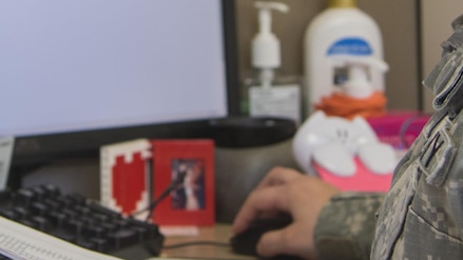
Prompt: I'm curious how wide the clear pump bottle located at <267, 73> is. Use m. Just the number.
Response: 0.049

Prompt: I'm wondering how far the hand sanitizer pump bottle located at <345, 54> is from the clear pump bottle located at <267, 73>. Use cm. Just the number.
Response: 7.9

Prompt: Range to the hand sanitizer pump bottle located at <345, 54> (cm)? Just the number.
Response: 174.3

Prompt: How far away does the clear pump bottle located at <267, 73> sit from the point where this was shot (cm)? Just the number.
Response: 172.6

